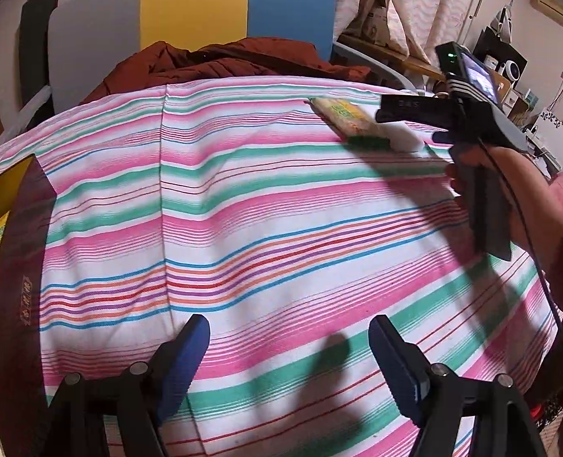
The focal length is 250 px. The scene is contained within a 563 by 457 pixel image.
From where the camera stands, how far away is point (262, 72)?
0.474 metres

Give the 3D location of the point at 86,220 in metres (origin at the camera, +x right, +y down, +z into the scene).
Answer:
(-0.154, -0.010, 0.156)

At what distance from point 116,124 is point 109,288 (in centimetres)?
23.2

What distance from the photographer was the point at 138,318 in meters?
0.119

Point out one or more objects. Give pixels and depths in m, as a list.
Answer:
- packet [352, 119]: 0.269 m

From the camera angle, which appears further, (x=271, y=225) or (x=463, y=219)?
(x=463, y=219)

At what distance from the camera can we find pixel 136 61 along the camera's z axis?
384 mm

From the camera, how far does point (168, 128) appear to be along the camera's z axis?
0.244 meters

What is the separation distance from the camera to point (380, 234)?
0.597 feet

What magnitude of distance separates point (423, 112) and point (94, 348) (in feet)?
1.032

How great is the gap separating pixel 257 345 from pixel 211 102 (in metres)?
0.294

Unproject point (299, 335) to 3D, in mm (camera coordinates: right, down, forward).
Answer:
(10, 58, 128)

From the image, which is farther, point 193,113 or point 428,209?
point 193,113

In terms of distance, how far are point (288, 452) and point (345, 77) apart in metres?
0.656

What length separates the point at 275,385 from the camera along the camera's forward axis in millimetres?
110

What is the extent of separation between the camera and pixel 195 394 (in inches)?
3.92

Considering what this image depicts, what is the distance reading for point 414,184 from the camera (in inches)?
9.33
